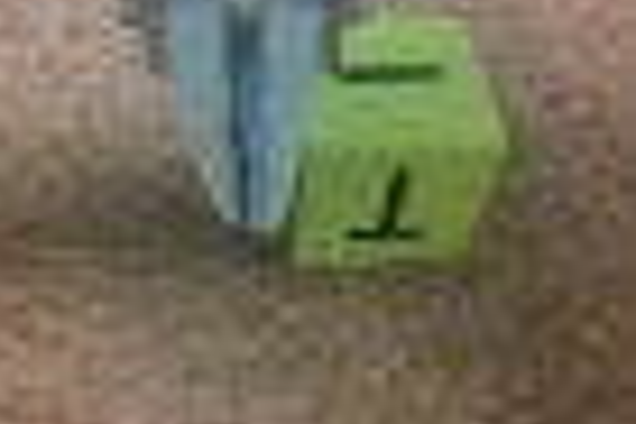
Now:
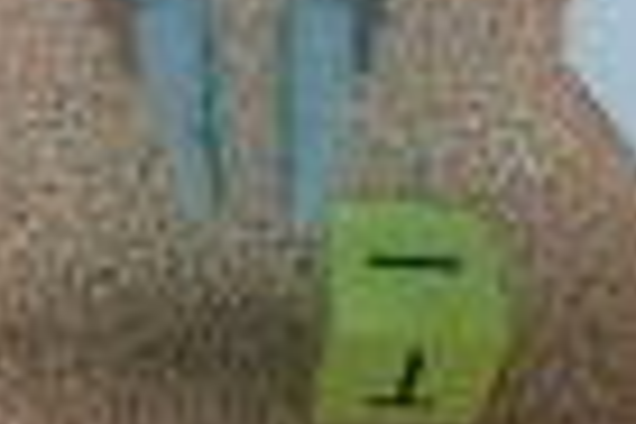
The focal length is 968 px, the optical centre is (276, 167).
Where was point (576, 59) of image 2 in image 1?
out of view
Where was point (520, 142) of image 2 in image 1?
out of view
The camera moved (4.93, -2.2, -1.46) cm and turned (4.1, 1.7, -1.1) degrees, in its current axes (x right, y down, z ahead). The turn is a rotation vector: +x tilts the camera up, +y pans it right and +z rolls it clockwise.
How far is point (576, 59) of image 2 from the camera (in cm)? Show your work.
Same point in image 1: out of view, so can't triangulate
Estimated depth ≈ 29.9 cm
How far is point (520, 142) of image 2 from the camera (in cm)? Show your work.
Same point in image 1: out of view, so can't triangulate
Estimated depth ≈ 28.0 cm
